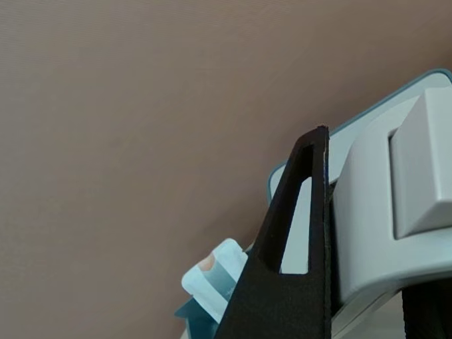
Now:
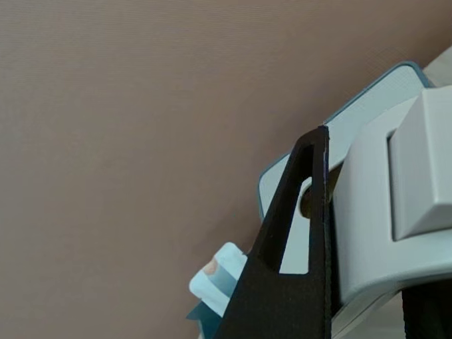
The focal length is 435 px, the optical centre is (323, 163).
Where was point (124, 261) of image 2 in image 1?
[117, 248]
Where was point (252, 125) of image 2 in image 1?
[270, 119]
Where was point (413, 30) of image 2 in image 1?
[443, 41]
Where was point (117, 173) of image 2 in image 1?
[123, 154]
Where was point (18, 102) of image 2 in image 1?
[32, 65]
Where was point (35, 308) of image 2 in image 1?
[16, 288]
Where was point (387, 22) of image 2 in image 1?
[419, 29]
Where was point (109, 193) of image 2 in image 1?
[112, 173]
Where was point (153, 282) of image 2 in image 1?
[143, 273]
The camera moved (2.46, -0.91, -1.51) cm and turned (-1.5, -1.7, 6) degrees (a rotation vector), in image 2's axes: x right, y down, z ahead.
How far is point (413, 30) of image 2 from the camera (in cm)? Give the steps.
In image 1: (443, 41)
Lens distortion: small
Without the rotation = (443, 41) rotated by (1.5, 1.7, -6) degrees = (444, 15)
Parallax in x = 444 - 413 = 31 px
Pixels from centre = 444 - 323 = 121 px
Depth = (focal length * move right - pixels from centre * move ahead) / parallax = (435 * 2.46 - 121 * (-1.51)) / 31 = (1070.1 - (-182.71)) / 31 = 1252.81 / 31 = 40.4 cm
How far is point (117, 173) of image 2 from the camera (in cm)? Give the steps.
In image 1: (123, 154)
Lens distortion: small
Without the rotation = (123, 154) rotated by (1.5, 1.7, -6) degrees = (138, 163)
Parallax in x = 138 - 117 = 21 px
Pixels from centre = 138 - 323 = -185 px
Depth = (focal length * move right - pixels from centre * move ahead) / parallax = (435 * 2.46 - (-185) * (-1.51)) / 21 = (1070.1 - 279.35) / 21 = 790.75 / 21 = 37.7 cm
